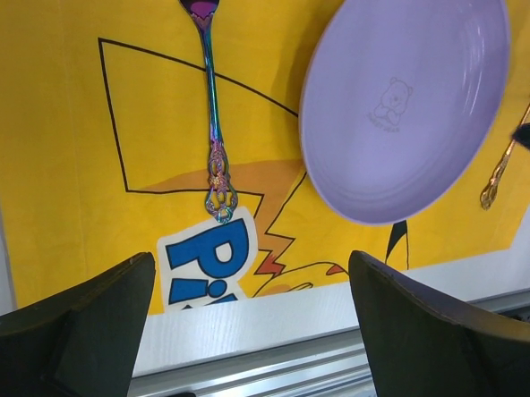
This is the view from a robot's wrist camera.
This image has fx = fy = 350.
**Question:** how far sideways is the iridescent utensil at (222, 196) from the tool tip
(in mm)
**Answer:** 21mm left

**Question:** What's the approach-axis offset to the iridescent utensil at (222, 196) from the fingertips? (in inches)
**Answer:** approx. 3.8in

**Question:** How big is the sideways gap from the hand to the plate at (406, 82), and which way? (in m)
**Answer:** 0.124m right

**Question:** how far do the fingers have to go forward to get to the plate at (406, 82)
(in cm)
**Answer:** approx. 18.1cm

